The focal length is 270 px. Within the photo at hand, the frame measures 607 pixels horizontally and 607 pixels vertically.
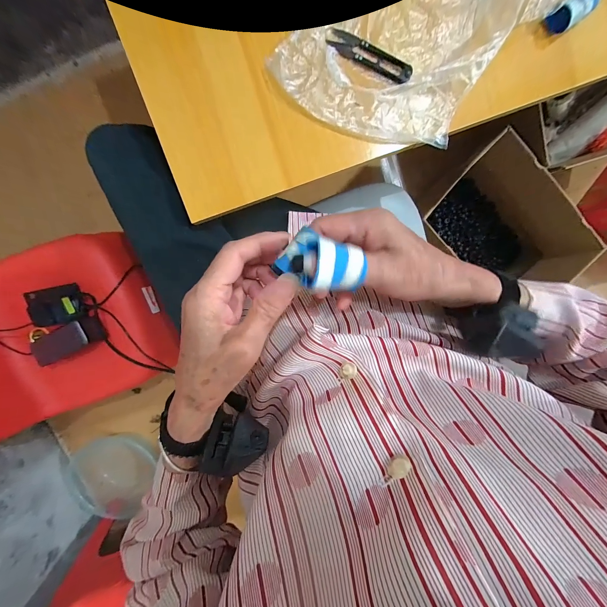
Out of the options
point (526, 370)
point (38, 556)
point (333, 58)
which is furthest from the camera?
point (38, 556)

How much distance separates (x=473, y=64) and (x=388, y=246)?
0.911 feet

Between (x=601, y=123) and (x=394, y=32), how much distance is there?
66.6 centimetres

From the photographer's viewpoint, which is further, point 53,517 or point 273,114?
point 53,517

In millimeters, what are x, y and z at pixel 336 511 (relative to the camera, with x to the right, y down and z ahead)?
(19, 122, 156)

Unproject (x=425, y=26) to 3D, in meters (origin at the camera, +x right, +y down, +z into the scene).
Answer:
(0.139, -0.316, 0.303)

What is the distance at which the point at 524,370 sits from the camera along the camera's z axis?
10.69 inches

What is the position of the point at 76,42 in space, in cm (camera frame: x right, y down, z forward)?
(-61.5, -70.6, 71.8)

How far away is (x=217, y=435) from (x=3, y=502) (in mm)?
1005

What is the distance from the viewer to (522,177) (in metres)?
0.653

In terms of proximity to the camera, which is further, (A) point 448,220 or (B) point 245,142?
(A) point 448,220

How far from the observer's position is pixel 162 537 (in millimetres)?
234

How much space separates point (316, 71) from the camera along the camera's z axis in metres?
0.308

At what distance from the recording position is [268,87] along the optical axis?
1.026 ft

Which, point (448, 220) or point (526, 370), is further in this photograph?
point (448, 220)

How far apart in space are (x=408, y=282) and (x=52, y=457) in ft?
3.988

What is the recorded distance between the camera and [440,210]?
2.507ft

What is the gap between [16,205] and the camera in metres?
0.842

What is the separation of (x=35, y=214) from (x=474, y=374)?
1247 mm

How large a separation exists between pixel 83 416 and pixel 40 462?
0.157m

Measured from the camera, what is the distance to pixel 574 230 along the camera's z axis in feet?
1.977

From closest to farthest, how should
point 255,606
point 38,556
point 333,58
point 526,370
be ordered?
point 255,606 < point 526,370 < point 333,58 < point 38,556

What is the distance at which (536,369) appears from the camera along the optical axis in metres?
0.265
